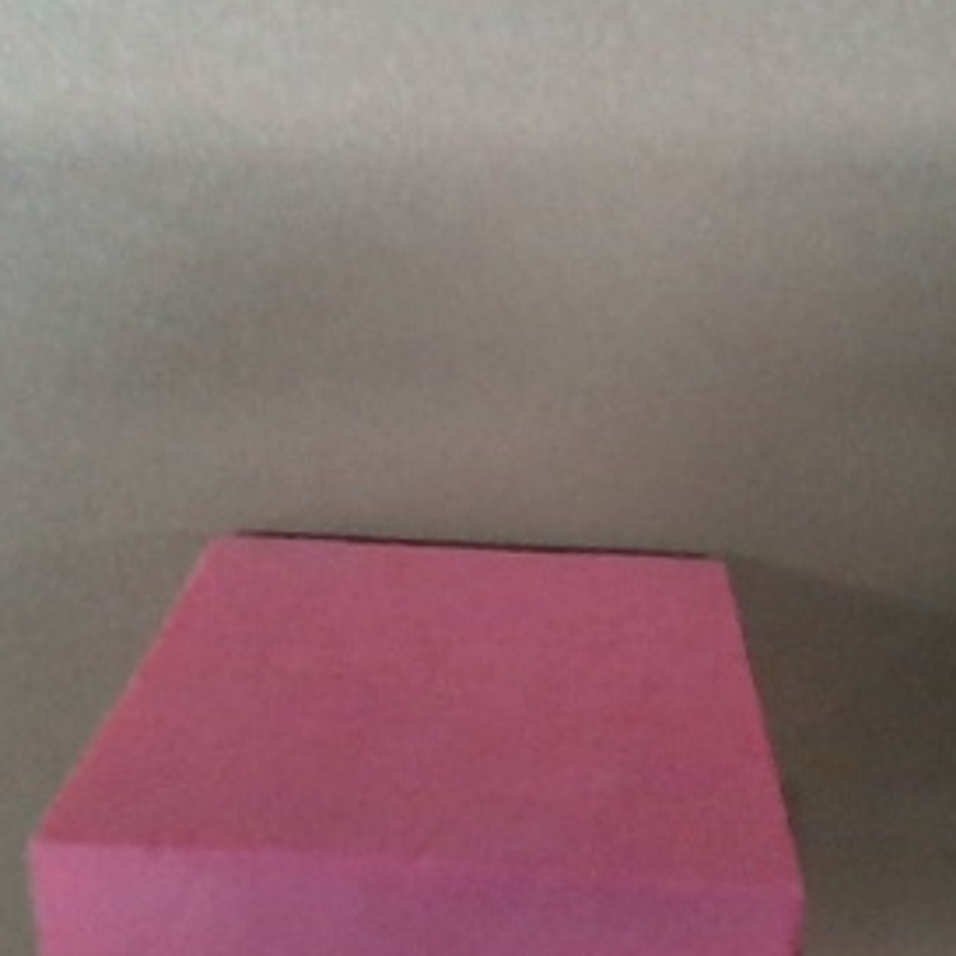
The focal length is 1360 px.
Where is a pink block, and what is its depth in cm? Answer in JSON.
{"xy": [421, 898], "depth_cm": 10.3}
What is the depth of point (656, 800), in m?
0.11
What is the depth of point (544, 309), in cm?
15.2
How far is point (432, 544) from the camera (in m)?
0.16
